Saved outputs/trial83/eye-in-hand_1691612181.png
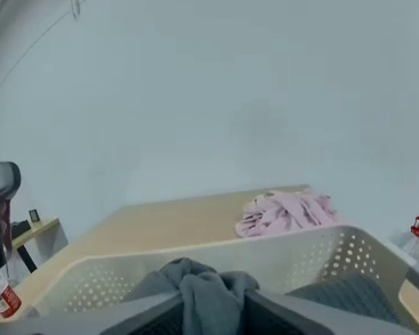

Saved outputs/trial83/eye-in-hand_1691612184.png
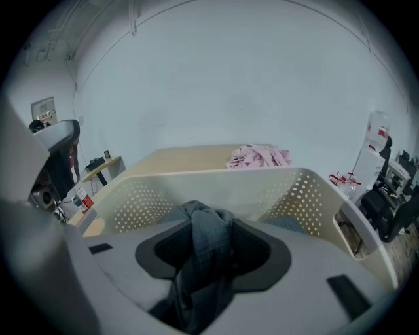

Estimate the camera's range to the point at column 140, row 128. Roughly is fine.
86 cm
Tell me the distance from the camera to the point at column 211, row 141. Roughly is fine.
81 cm
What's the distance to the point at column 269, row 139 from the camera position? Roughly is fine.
71 cm
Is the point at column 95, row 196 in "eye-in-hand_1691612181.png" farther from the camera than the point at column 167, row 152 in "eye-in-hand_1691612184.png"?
Yes
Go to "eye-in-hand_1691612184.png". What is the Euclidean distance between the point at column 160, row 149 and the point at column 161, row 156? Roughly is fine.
23 cm
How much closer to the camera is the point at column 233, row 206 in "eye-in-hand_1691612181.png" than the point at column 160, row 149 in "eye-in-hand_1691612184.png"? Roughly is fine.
22 cm
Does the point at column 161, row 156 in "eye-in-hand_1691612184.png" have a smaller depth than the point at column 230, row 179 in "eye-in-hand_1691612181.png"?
Yes
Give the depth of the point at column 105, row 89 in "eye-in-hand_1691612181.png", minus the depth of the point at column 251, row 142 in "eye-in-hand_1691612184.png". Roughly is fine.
14 cm
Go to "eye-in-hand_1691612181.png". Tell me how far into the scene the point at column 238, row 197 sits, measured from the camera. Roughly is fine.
77 cm
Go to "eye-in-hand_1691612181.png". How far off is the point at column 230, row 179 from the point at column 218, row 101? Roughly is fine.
37 cm
